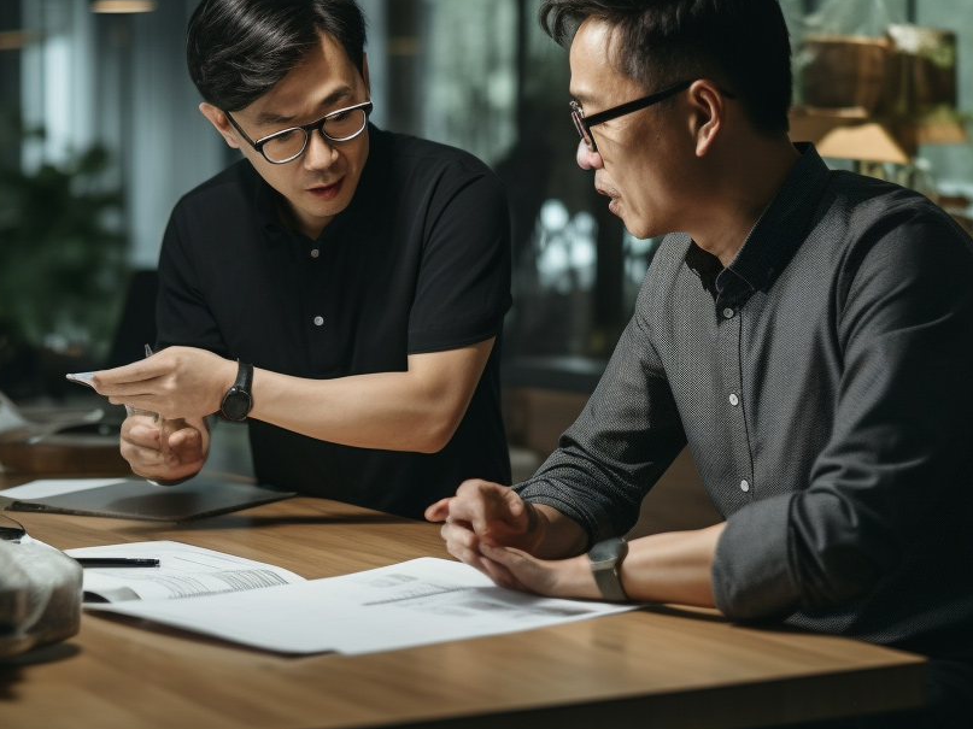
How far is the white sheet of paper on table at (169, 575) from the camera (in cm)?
175.1
